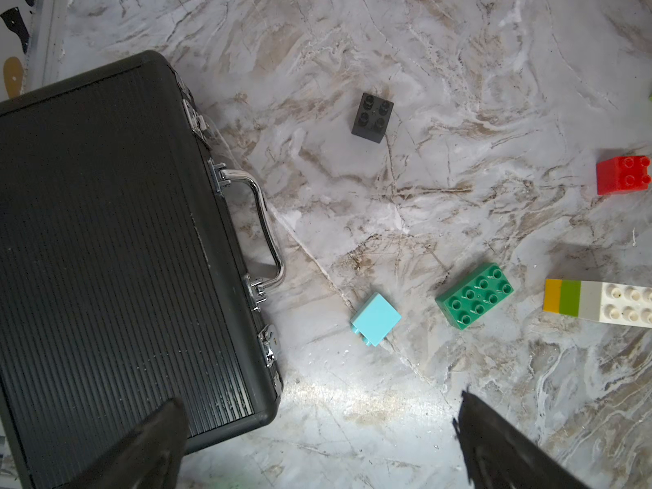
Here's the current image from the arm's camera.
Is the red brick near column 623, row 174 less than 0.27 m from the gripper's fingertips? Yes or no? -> No.
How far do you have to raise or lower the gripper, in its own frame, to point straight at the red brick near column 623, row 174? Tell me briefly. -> It's 0.032 m up.
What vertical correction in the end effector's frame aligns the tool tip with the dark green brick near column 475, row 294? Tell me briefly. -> Shift 0.064 m down.
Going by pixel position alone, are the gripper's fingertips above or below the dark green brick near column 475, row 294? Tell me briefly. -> The gripper's fingertips appear below the dark green brick near column 475, row 294 in the camera image.
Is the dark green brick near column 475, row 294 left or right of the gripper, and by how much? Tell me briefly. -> Looks like 0.149 m right.
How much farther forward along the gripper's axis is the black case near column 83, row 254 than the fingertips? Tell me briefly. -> It's 0.130 m.
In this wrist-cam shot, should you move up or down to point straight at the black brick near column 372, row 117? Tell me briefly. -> I'd say up.
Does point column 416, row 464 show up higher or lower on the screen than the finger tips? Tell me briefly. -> In the photo, point column 416, row 464 appears lower than the finger tips.
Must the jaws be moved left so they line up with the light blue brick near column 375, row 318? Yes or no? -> No.
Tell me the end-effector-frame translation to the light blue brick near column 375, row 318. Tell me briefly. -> You'd move 0.052 m right, 0.084 m down and 0.149 m forward.
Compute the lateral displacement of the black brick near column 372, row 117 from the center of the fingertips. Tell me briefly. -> Close to 0.050 m right.
